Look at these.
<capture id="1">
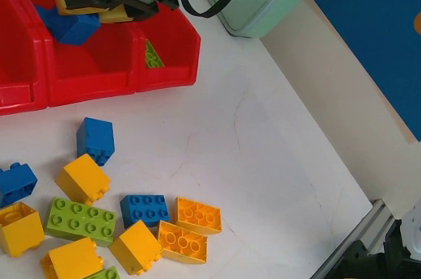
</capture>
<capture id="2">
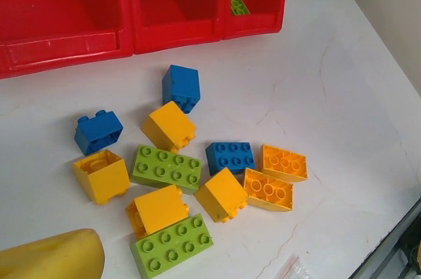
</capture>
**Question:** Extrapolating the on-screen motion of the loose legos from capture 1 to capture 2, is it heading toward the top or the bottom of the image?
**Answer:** the top

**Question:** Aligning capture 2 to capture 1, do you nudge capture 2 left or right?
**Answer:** left

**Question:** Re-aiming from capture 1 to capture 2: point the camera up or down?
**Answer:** down

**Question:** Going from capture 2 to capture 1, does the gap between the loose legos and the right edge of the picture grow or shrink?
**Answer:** grow

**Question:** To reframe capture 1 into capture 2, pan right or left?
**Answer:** left

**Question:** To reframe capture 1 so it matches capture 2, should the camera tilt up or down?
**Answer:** down

